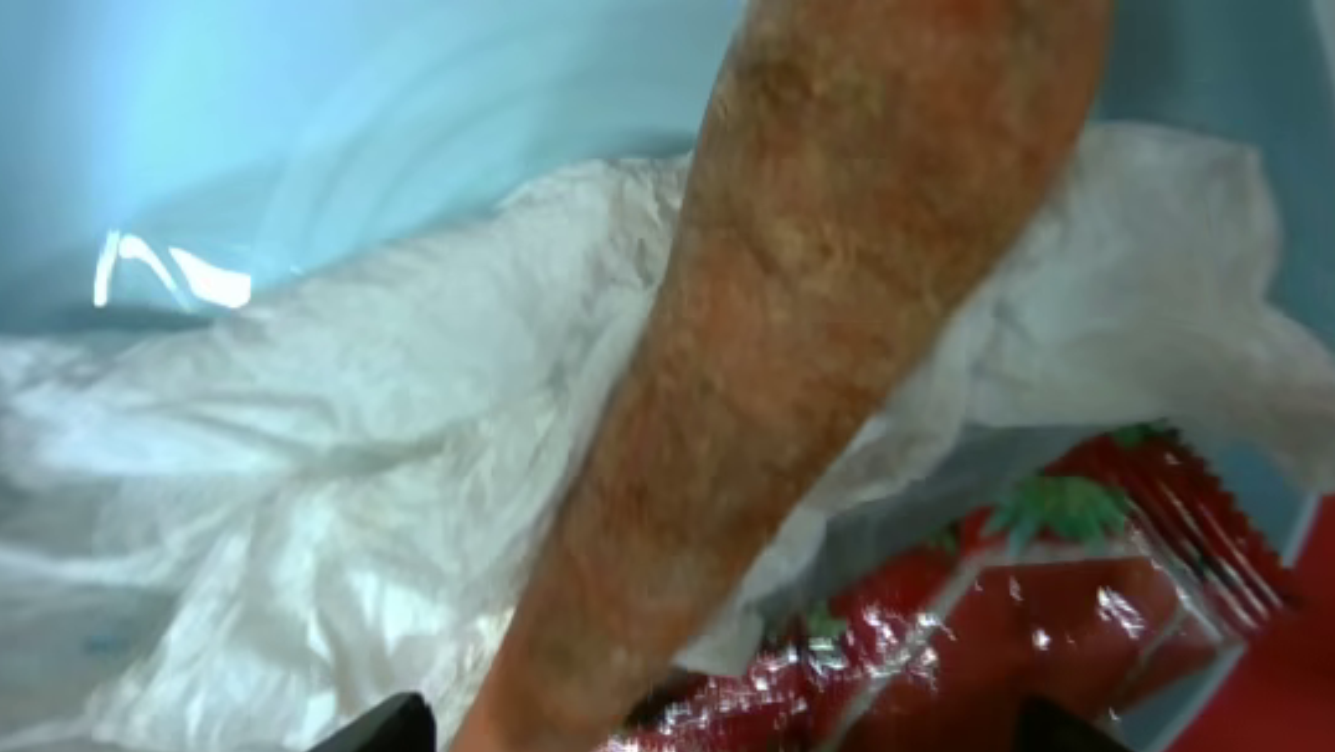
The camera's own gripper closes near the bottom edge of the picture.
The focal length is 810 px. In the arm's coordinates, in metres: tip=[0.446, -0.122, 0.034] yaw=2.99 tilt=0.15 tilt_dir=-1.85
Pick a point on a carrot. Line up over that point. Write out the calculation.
Carrot: pixel (894, 115)
Spot straight below the gripper: (719, 661)
Gap right in the picture ~ 0.014 m
Gap up in the picture ~ 0.068 m
Picture right, in the arm's axes = (cos(yaw), sin(yaw)) = (cos(2.99), sin(2.99)) = (-0.989, 0.151)
Picture up, in the arm's axes = (-sin(yaw), cos(yaw)) = (-0.151, -0.989)
Move = gap right * picture right + gap up * picture up = 0.014 * (-0.989, 0.151) + 0.068 * (-0.151, -0.989) = (-0.024, -0.065) m
New position = tip + move = (0.446, -0.122) + (-0.024, -0.065) = (0.422, -0.187) m
Distance to move = sqrt((-0.024)**2 + (-0.065)**2) = 0.069 m
Already lined up (within 0.02 m)? 0.069 >= 0.02, so no
